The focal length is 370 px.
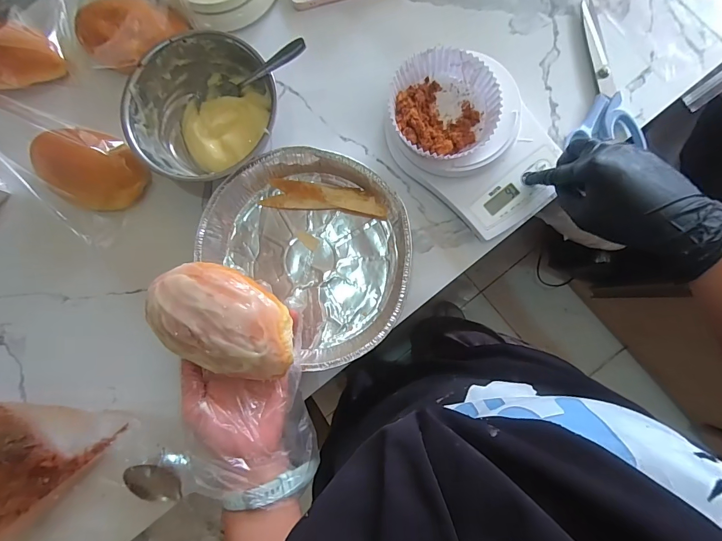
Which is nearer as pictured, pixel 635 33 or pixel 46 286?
pixel 635 33

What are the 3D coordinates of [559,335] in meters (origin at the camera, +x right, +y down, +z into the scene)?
(0.657, 0.217, 1.238)

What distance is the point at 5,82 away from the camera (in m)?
0.422

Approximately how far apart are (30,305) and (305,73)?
0.420 metres

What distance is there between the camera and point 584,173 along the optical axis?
30.5 cm

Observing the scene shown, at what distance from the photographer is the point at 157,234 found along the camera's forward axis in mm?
525

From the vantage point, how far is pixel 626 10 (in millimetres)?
411

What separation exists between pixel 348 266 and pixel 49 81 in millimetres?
421

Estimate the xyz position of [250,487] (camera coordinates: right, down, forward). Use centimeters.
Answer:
(-9.0, 17.7, 30.4)

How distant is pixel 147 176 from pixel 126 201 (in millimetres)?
38

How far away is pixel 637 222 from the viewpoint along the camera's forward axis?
0.915 feet

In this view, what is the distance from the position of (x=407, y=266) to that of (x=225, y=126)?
0.254 m

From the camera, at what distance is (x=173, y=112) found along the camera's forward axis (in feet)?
1.409

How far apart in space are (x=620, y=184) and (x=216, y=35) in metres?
0.400

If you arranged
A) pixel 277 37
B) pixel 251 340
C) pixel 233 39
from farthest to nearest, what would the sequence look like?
pixel 277 37
pixel 233 39
pixel 251 340

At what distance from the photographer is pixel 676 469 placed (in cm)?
15.0

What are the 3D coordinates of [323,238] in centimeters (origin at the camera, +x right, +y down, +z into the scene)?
(-4.2, -3.6, 41.7)

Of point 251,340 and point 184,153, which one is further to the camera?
point 184,153

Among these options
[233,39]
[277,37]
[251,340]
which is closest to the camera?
[251,340]

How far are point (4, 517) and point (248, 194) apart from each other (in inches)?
16.04

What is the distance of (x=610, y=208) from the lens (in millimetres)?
295

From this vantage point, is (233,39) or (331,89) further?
(331,89)

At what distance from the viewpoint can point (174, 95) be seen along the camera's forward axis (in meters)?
0.427
